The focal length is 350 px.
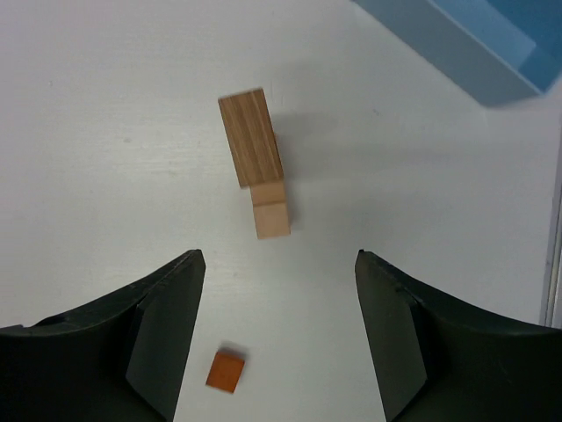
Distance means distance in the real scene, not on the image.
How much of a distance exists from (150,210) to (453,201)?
0.965ft

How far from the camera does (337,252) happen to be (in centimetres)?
34.1

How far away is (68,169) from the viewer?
1.069ft

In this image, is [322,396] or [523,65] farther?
[322,396]

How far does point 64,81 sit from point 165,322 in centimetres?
30.7

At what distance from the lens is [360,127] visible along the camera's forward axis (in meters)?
0.33

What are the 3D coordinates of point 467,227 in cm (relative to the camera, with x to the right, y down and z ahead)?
(18.8, 1.7, 34.0)

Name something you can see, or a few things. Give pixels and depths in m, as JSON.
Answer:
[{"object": "brown wood-grain block", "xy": [251, 138], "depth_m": 0.224}, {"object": "light blue box", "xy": [465, 44], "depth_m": 0.261}, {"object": "tan cube", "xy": [272, 211], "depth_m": 0.304}]

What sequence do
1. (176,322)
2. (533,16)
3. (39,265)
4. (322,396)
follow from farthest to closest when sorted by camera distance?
(322,396) > (39,265) > (533,16) > (176,322)

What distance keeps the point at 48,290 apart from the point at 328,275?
11.04 inches

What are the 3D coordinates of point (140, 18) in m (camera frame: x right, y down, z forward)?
(-0.124, -0.172, 0.308)

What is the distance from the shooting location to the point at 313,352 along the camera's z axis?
0.36m

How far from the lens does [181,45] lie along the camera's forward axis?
1.023 feet

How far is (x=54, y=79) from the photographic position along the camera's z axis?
1.031 feet

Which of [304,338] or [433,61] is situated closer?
[433,61]

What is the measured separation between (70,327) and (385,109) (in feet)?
1.03

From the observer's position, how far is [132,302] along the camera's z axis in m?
0.09

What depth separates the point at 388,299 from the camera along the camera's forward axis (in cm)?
10.2
